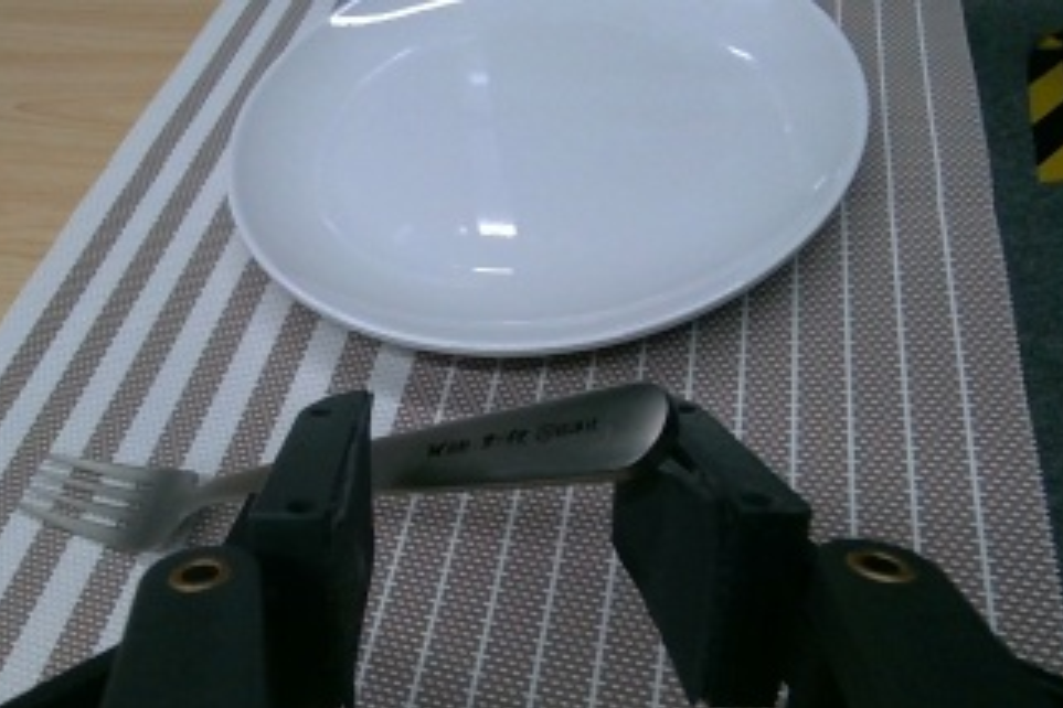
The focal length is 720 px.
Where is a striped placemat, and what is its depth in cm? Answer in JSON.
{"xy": [157, 358], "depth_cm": 22.7}
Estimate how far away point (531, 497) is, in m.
0.183
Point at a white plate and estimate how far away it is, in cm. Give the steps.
Position in the image: (538, 170)
Opposite edges: (233, 177), (849, 177)
Apparent size = 849 - 233 = 616 px
Actual size ≈ 18.6 cm
Depth = focal length × actual size / apparent size = 720 × 18.6 / 616 = 21.7 cm
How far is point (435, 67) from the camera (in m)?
0.273
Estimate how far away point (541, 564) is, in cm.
17.3
